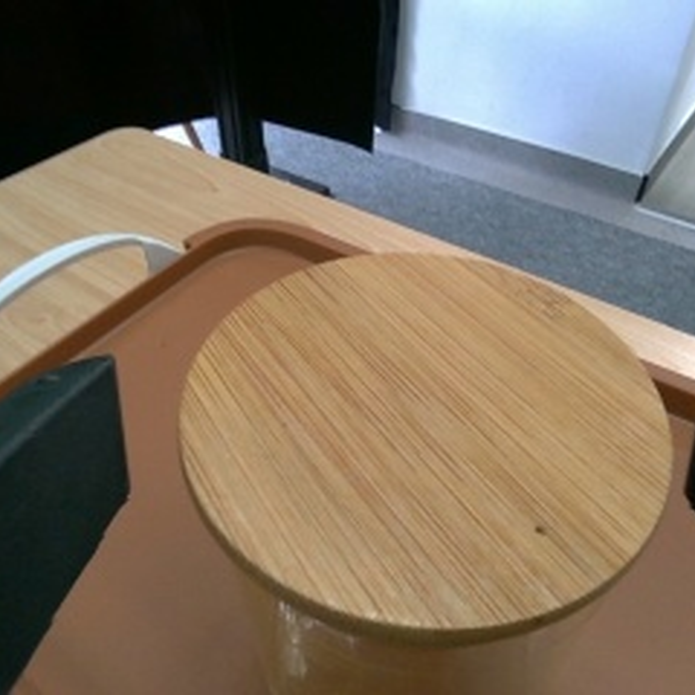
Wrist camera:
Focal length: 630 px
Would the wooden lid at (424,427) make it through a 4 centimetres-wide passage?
No.
